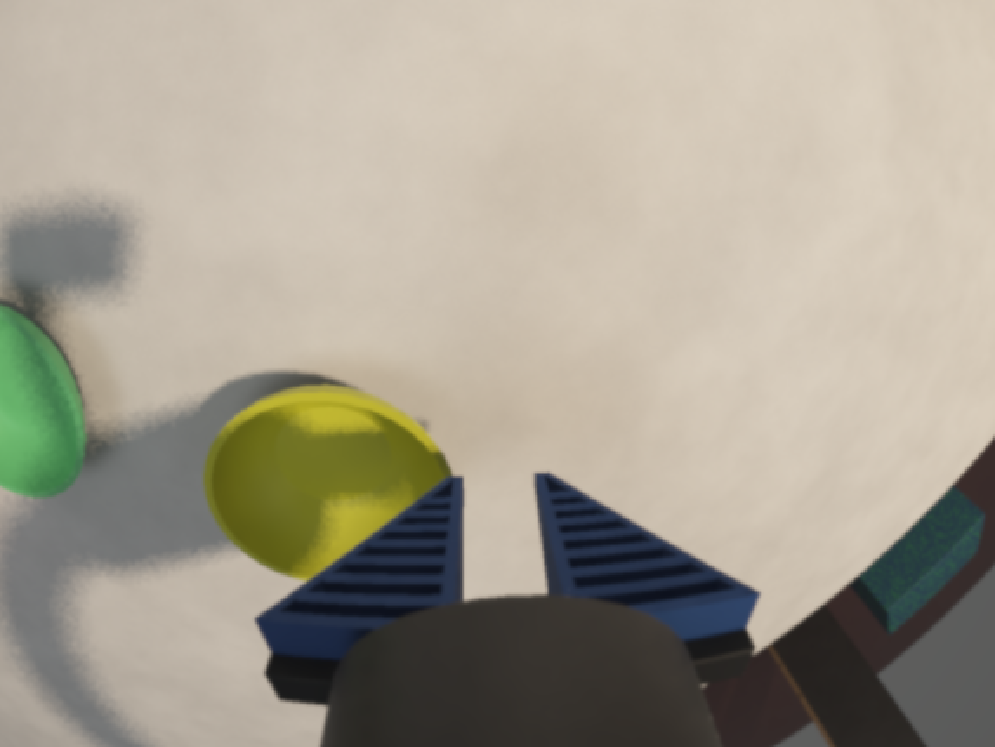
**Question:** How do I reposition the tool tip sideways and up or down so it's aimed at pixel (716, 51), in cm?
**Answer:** 7.7 right, 12.6 up

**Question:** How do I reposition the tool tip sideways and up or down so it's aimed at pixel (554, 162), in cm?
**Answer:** 1.9 right, 8.3 up

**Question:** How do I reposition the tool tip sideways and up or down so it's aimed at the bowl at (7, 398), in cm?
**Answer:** 19.7 left, 1.2 up

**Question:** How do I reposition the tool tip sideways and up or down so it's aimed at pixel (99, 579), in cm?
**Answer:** 20.1 left, 9.8 down

